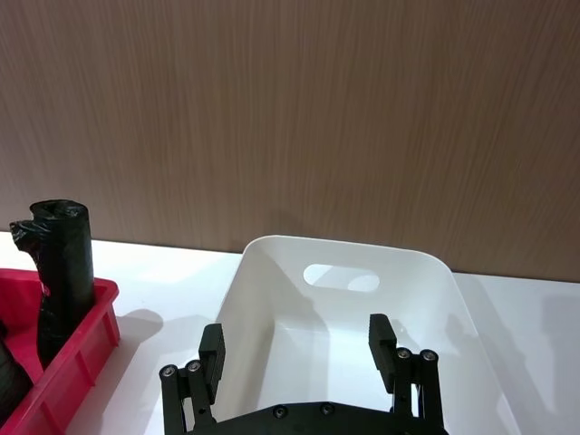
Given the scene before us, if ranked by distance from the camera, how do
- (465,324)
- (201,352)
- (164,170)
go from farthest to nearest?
1. (164,170)
2. (465,324)
3. (201,352)

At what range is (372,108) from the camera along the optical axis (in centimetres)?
40.5

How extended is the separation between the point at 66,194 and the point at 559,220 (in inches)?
26.29

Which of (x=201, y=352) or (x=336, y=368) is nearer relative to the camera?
(x=201, y=352)

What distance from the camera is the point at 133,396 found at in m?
0.333

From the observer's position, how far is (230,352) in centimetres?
30.5

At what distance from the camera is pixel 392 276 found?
0.362 meters

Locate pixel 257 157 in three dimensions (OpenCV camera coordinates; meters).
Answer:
(-0.039, -0.077, 0.451)

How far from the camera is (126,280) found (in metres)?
0.474

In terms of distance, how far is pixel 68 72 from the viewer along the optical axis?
41.8 centimetres

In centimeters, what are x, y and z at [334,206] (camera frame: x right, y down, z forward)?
(6.1, -1.6, 47.5)

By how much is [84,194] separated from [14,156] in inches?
3.93

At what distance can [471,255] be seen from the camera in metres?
0.493

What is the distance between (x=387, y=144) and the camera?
1.394 ft

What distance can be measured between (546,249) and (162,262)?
528mm

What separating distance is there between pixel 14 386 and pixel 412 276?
0.338m

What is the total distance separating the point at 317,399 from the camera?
1.106ft

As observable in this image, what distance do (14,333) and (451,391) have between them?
0.442 m

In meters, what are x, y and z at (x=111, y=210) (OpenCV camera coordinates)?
(-0.256, -0.010, 0.516)

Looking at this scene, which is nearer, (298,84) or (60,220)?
(60,220)

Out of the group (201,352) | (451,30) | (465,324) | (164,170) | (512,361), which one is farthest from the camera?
(164,170)

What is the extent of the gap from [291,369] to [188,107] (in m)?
0.318

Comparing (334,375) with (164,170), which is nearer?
(334,375)
